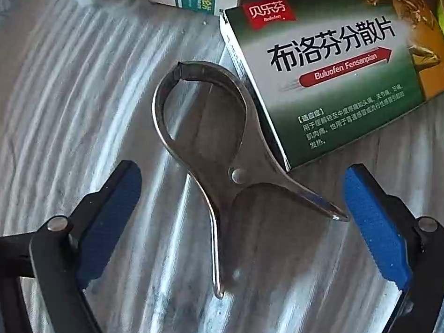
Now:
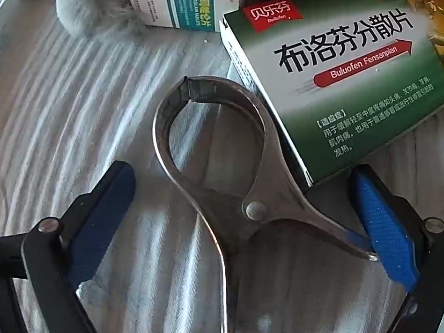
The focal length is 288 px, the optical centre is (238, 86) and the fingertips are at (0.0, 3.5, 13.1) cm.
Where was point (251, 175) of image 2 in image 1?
[235, 145]
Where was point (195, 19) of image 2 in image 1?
[197, 3]
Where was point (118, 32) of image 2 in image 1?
[125, 7]
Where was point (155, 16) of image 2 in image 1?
out of view
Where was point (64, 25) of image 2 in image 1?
out of view
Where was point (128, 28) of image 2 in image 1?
[135, 4]
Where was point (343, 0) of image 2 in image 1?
[334, 5]
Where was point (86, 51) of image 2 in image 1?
[93, 20]
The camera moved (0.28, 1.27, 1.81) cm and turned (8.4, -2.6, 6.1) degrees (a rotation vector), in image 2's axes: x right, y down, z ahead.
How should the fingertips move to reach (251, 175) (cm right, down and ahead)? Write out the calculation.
Match in image 1: (235, 145)
Lens distortion: too large to triangulate
Estimated depth ≈ 11.3 cm
Right of the camera = (x - centre x) * depth / focal length = (251 - 238) * 11.3 / 288 = 0.5 cm
Down from the camera = (y - centre y) * depth / focal length = (175 - 86) * 11.3 / 288 = 3.5 cm
Offset = (right, down, depth) - fingertips = (0.5, 3.5, 11.3) - (0.0, 3.5, 13.1) = (0.5, 0.0, -1.8) cm
Between the fingers? yes
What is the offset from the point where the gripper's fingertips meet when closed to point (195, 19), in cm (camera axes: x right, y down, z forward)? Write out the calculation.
Match in image 1: (197, 3)
Lens distortion: small
Without the rotation = (197, 3) rotated by (-8.4, 2.6, -6.1) degrees = (205, 51)
Shift in y = 51 - 19 = 32 px
Pixels from centre = 51 - 86 = -35 px
Depth = (focal length * move down - pixels from centre * move ahead) / shift = (288 * 1.27 - (-35) * 1.81) / 32 = (365.76 - (-63.35)) / 32 = 429.11 / 32 = 13.4 cm
Right of the camera = (x - centre x) * depth / focal length = (195 - 238) * 13.4 / 288 = -2.0 cm
Down from the camera = (y - centre y) * depth / focal length = (19 - 86) * 13.4 / 288 = -3.1 cm
Offset = (right, down, depth) - fingertips = (-2.0, -3.1, 13.4) - (0.0, 3.5, 13.1) = (-2.0, -6.6, 0.3) cm
Between the fingers? no
